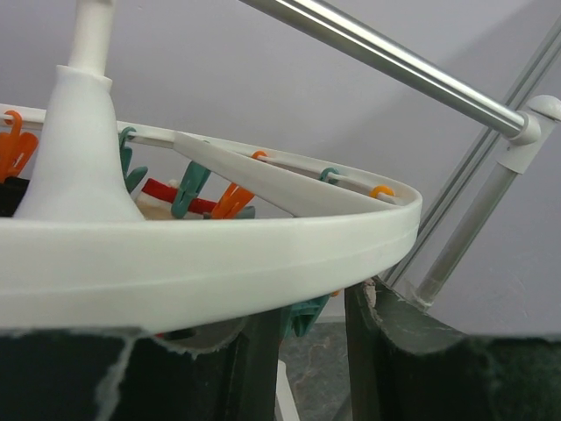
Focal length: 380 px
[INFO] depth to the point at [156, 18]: 0.45 meters.
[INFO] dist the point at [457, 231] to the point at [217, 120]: 0.35 meters.
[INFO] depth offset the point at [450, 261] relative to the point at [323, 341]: -0.45 meters.
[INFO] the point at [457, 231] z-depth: 0.35 meters.
